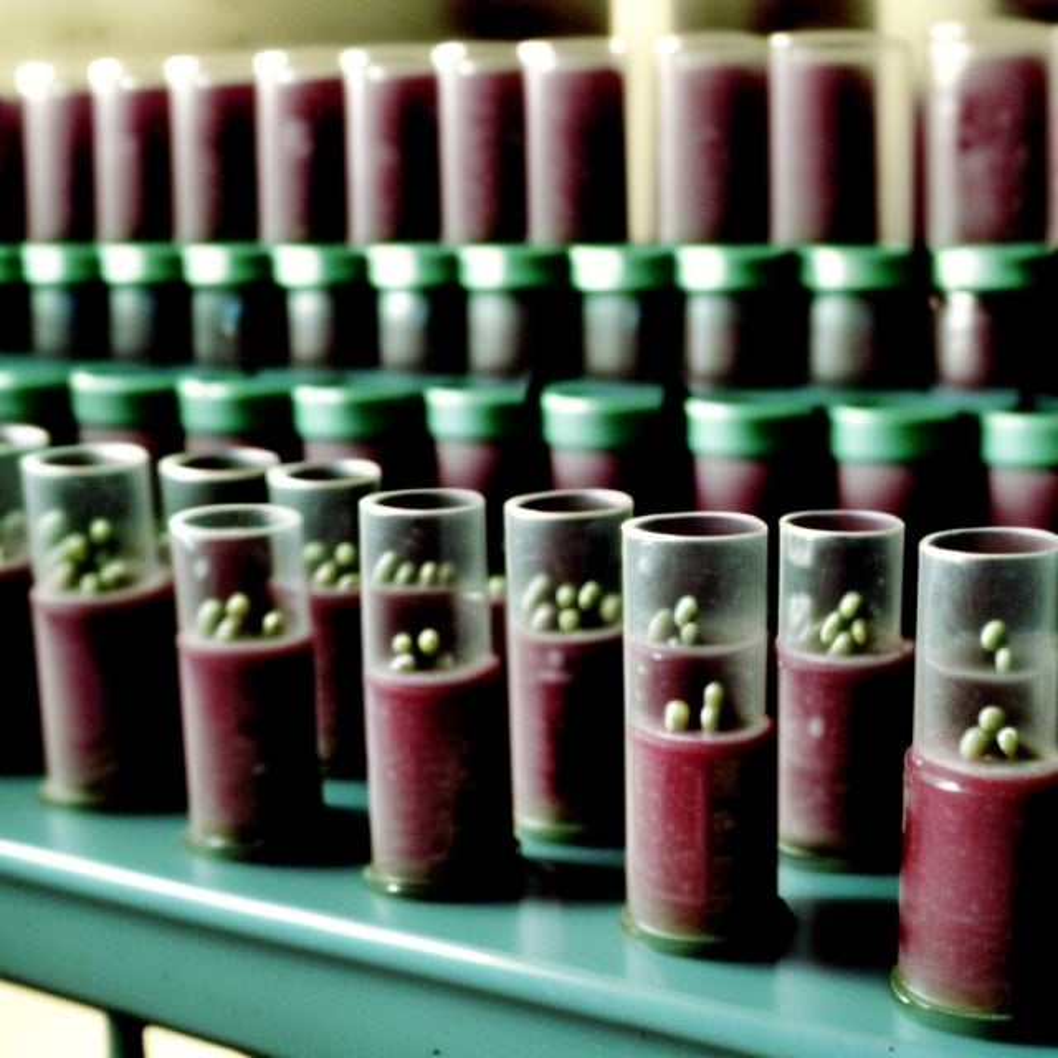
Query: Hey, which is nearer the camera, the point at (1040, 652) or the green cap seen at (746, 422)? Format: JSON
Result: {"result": "point at (1040, 652)"}
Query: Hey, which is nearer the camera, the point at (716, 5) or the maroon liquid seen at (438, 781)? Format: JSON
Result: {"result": "maroon liquid seen at (438, 781)"}
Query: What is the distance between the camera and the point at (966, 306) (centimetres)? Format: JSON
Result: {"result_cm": 52.1}
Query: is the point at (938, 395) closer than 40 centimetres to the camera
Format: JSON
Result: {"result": false}
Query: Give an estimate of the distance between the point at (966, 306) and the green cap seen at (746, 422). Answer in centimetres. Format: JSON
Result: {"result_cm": 5.4}
